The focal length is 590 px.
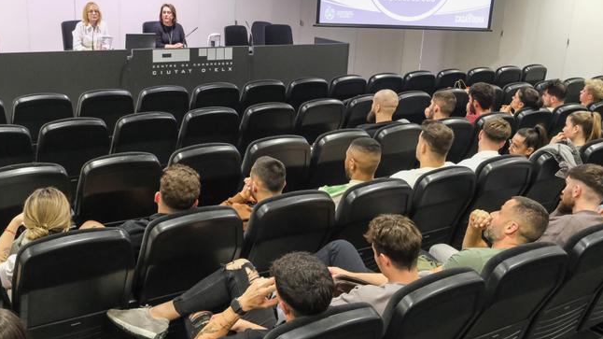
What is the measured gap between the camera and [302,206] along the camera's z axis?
2737 mm

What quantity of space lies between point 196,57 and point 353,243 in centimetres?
431

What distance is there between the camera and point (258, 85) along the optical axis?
5919mm

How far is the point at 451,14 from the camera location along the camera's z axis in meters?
9.58

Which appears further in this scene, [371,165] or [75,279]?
[371,165]

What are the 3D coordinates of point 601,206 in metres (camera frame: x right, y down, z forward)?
(1.89, 0.23, 3.77)

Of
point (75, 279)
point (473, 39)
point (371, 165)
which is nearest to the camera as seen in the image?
point (75, 279)

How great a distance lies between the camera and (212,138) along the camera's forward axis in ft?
15.3

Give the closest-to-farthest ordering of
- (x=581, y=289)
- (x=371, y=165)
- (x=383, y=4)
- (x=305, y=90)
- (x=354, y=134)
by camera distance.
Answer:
(x=581, y=289) → (x=371, y=165) → (x=354, y=134) → (x=305, y=90) → (x=383, y=4)

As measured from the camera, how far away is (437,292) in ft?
6.50

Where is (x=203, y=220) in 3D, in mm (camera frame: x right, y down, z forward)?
(-409, 215, 2448)

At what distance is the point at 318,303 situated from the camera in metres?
1.88

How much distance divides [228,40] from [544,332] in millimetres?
6827

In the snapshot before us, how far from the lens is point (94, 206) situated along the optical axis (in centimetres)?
330

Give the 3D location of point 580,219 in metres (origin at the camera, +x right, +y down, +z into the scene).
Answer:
(1.41, 0.26, 3.05)

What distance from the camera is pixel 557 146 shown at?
4011 millimetres

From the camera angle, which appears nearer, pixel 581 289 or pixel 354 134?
pixel 581 289

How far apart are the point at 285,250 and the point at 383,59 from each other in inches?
371

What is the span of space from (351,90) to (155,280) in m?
4.64

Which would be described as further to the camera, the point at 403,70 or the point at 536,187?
the point at 403,70

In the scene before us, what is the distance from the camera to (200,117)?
4477 mm

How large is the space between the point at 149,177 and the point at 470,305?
1973 mm

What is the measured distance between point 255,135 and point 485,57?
781 centimetres
